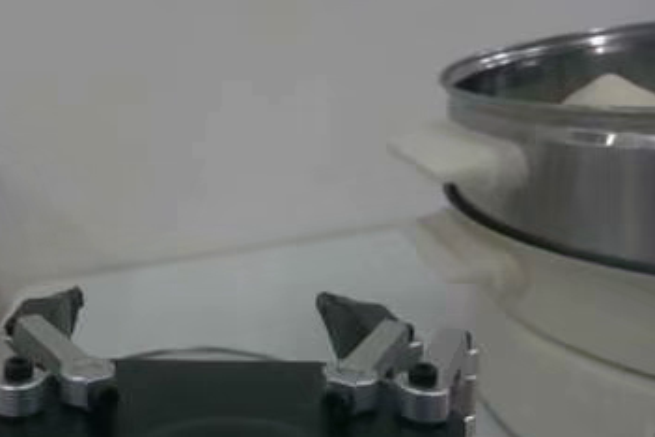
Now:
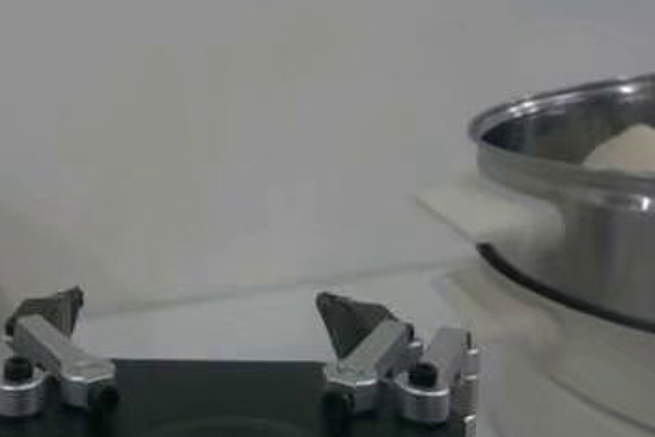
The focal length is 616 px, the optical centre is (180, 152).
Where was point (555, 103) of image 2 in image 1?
[526, 55]
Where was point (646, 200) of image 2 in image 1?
[611, 135]
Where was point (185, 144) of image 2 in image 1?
[163, 103]
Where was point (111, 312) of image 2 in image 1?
[85, 274]
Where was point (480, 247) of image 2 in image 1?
[446, 187]
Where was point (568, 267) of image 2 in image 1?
[532, 206]
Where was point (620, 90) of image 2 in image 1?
[590, 42]
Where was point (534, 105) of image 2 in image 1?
[506, 57]
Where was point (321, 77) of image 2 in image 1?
[300, 35]
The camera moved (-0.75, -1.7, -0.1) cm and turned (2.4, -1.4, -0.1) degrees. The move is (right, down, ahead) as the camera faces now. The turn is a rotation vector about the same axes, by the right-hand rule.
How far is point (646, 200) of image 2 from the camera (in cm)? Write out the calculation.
Match in image 1: (611, 135)
Lens distortion: too large to triangulate
Estimated depth ≈ 26.0 cm
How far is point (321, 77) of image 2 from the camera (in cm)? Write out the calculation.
Match in image 1: (300, 35)
Lens distortion: small
With the camera's turn undone = (300, 35) rotated by (-2.4, 1.4, 0.1) degrees = (315, 61)
Disparity in y = 61 − 77 = -16 px
Pixels from centre = 61 − 152 = -91 px
Depth = (focal length × move down − pixels from centre × move ahead) / disparity = (616 × (-1.7) − (-91) × (-0.1)) / (-16) = (-1047.2 − 9.1) / (-16) = -1056.3 / (-16) = 66.0 cm
